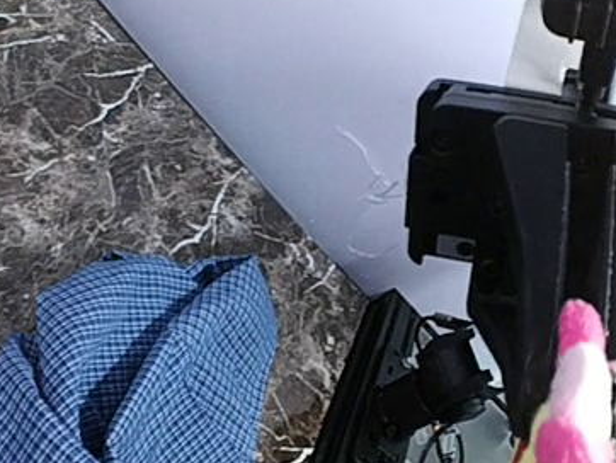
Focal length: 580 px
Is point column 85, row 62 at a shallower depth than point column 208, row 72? Yes
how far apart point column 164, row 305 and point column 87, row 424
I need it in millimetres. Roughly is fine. 127 mm or so.
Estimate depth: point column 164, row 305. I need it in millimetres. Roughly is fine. Maybe 440 mm.
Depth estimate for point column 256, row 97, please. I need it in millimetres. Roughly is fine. Maybe 732 mm.
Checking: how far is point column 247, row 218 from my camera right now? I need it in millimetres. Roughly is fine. Close to 669 mm.
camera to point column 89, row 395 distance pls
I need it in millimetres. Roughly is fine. Estimated at 341 mm.
